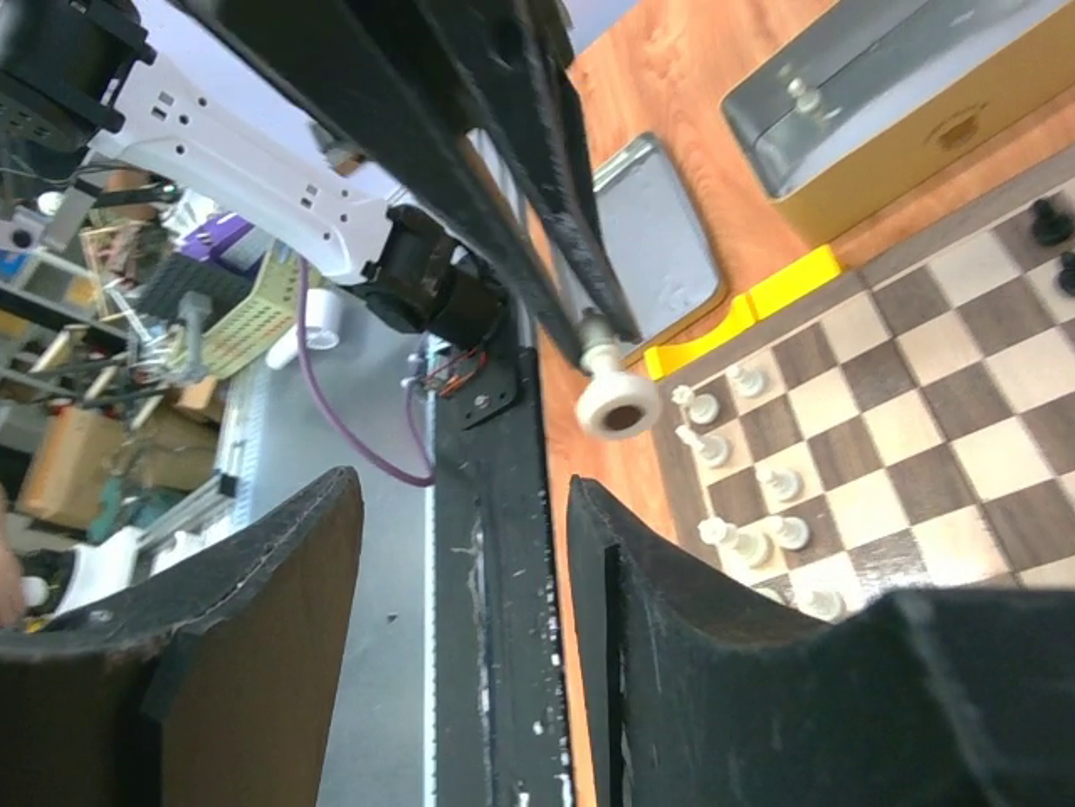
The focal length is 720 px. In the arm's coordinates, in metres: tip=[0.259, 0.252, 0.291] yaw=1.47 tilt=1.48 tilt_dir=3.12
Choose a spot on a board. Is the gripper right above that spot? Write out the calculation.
Board: at (975, 436)
Where the gripper would land: (892, 677)
Offset right in the picture: about 0.063 m
Offset up in the picture: about 0.091 m
Picture right, in the arm's axes = (cos(yaw), sin(yaw)) = (cos(1.47), sin(1.47)) = (0.101, 0.995)
Picture up, in the arm's axes = (-sin(yaw), cos(yaw)) = (-0.995, 0.101)
Move = offset right * picture right + offset up * picture up = 0.063 * (0.101, 0.995) + 0.091 * (-0.995, 0.101) = (-0.084, 0.072) m
Goal = tip + move = (0.259, 0.252) + (-0.084, 0.072) = (0.175, 0.324) m
Distance to move = sqrt((-0.084)^2 + 0.072^2) = 0.111 m
Lined up (within 0.02 m)? 0.111 >= 0.02, so no
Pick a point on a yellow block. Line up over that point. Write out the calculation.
Yellow block: at (815, 268)
Where the gripper would land: (892, 677)
Offset right in the picture: about 0.023 m (measured parallel to the ground, though from here the point appears left of the landing spot)
Offset up in the picture: about 0.215 m
Picture right, in the arm's axes = (cos(yaw), sin(yaw)) = (cos(1.47), sin(1.47)) = (0.101, 0.995)
Picture up, in the arm's axes = (-sin(yaw), cos(yaw)) = (-0.995, 0.101)
Move = offset right * picture right + offset up * picture up = 0.023 * (0.101, 0.995) + 0.215 * (-0.995, 0.101) = (-0.212, 0.045) m
Goal = tip + move = (0.259, 0.252) + (-0.212, 0.045) = (0.047, 0.297) m
Distance to move = sqrt((-0.212)^2 + 0.045^2) = 0.217 m
Lined up already (within 0.02 m)? 0.217 >= 0.02, so no
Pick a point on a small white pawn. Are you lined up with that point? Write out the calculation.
Small white pawn: at (702, 407)
Where the gripper would land: (892, 677)
Offset right in the picture: about -0.057 m
Offset up in the picture: about 0.157 m
Picture right, in the arm's axes = (cos(yaw), sin(yaw)) = (cos(1.47), sin(1.47)) = (0.101, 0.995)
Picture up, in the arm's axes = (-sin(yaw), cos(yaw)) = (-0.995, 0.101)
Move = offset right * picture right + offset up * picture up = -0.057 * (0.101, 0.995) + 0.157 * (-0.995, 0.101) = (-0.162, -0.041) m
Goal = tip + move = (0.259, 0.252) + (-0.162, -0.041) = (0.097, 0.211) m
Distance to move = sqrt((-0.162)^2 + (-0.041)^2) = 0.167 m
Lined up (within 0.02 m)? 0.167 >= 0.02, so no
